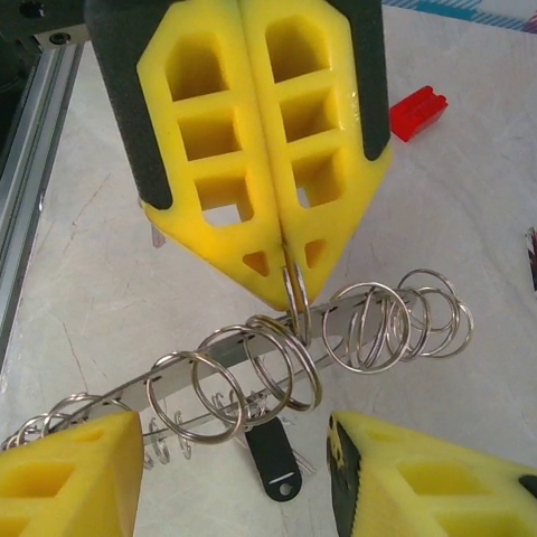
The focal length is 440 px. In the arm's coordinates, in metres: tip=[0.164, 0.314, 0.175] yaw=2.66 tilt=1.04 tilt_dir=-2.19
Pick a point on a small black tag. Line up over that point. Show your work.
Small black tag: pixel (273, 461)
Spot straight below the gripper: (163, 502)
Gap right in the picture ~ 0.056 m
Gap up in the picture ~ 0.019 m
Picture right, in the arm's axes = (cos(yaw), sin(yaw)) = (cos(2.66), sin(2.66)) = (-0.886, 0.463)
Picture up, in the arm's axes = (-sin(yaw), cos(yaw)) = (-0.463, -0.886)
Move = gap right * picture right + gap up * picture up = 0.056 * (-0.886, 0.463) + 0.019 * (-0.463, -0.886) = (-0.058, 0.009) m
New position = tip + move = (0.164, 0.314) + (-0.058, 0.009) = (0.106, 0.323) m
Distance to move = sqrt((-0.058)**2 + 0.009**2) = 0.059 m
Lined up before the move (within 0.02 m)? 0.059 >= 0.02, so no
